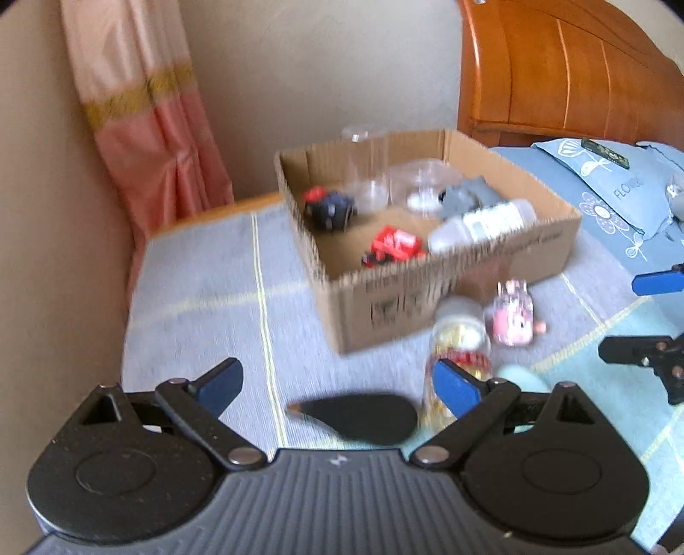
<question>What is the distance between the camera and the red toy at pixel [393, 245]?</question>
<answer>10.2 in</answer>
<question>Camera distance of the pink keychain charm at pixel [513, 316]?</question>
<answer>8.4 in</answer>
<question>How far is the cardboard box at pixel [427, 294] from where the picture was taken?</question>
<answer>8.5 in</answer>
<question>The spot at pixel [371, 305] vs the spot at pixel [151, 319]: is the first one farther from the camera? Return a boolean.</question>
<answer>false</answer>
